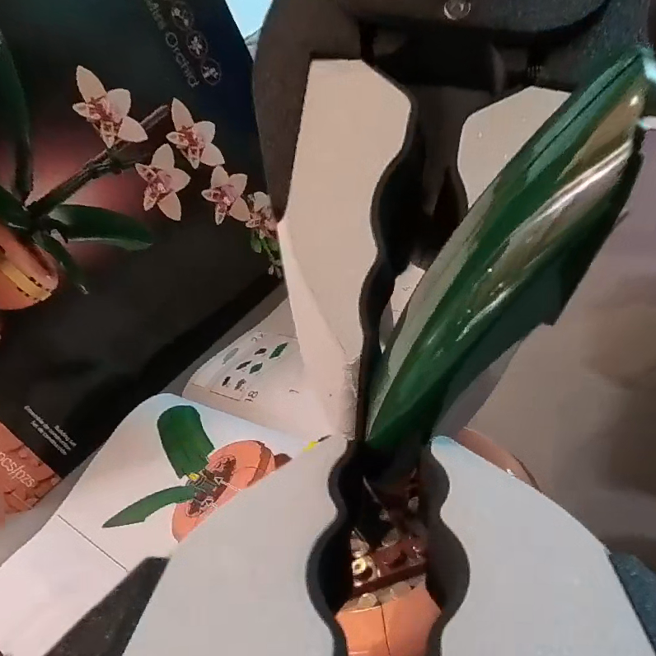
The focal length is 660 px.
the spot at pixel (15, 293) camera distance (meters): 0.357
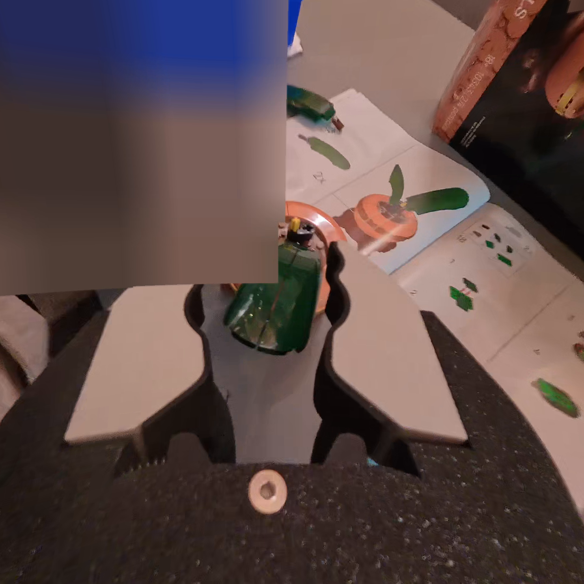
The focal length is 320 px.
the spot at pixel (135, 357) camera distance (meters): 0.074
